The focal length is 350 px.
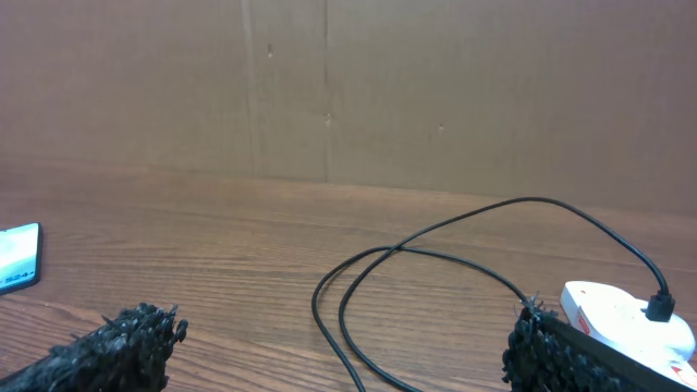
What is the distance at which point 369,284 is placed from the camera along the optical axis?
39.9 cm

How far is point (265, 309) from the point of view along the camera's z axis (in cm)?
36.3

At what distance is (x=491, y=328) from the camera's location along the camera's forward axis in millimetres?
340

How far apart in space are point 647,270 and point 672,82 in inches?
10.96

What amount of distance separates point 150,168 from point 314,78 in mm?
403

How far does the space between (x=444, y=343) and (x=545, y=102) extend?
0.413 metres

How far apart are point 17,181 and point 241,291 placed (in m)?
0.602

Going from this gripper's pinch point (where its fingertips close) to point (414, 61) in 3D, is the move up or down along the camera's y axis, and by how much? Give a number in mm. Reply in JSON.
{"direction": "up", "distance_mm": 245}

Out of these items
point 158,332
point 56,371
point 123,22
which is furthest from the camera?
point 123,22

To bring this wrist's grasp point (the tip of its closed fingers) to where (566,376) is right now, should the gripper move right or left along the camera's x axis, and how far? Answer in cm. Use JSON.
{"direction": "right", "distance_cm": 4.7}

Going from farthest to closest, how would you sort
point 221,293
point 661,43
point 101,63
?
point 101,63, point 661,43, point 221,293

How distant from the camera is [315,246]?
0.468 metres

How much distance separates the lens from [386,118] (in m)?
0.601

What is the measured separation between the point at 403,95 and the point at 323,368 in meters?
0.434

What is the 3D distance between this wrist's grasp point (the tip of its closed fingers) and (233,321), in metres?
0.290

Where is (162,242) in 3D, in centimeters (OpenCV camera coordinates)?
(-24.7, 6.5, 47.7)

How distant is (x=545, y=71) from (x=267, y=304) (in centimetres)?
50.7

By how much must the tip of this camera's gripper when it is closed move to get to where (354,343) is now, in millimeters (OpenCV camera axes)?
(9, 101, 225)

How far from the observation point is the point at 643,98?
20.05 inches

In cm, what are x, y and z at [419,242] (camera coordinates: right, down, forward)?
(10.1, 6.5, 48.0)

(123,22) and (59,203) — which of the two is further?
(123,22)

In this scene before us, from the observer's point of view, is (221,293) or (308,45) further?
(308,45)

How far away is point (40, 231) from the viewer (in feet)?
1.607

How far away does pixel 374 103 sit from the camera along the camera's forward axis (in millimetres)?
596

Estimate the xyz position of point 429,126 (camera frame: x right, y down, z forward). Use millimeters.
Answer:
(142, -113, 591)

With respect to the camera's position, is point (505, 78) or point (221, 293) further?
point (505, 78)

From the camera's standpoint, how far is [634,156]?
0.541 metres
